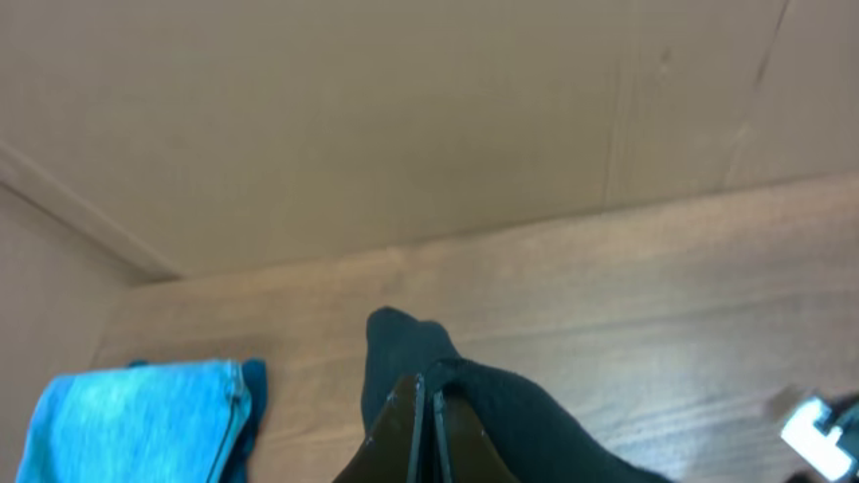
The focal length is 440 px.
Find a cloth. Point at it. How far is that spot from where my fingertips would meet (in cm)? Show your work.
Where the fingertips would meet: pixel (426, 396), depth ≈ 9.5 cm
Cloth: pixel (141, 423), depth ≈ 47.6 cm
Ahead = object depth - fingertip depth = 47.6 - 9.5 = 38.1 cm
Right of the fingertips ≈ -31.8 cm
Down from the fingertips ≈ 16.6 cm
Total distance = sqrt(ahead^2 + right^2 + down^2) = sqrt(38.1^2 + (-31.8)^2 + 16.6^2) = 52.3 cm
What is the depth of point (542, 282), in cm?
55.9
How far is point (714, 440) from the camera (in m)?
0.415
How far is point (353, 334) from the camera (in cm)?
58.4
